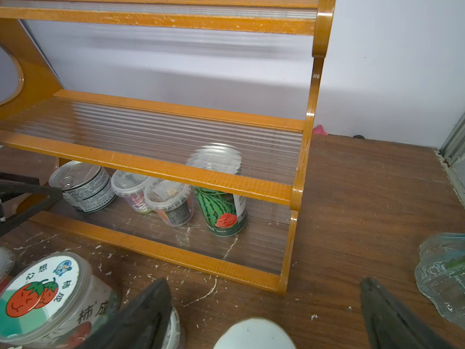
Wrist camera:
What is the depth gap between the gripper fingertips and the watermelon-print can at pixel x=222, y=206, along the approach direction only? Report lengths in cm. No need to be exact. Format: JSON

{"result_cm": 17}

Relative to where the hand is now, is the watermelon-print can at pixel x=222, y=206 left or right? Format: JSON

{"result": "left"}

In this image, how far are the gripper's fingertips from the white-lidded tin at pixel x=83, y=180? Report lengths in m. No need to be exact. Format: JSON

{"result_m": 0.39}

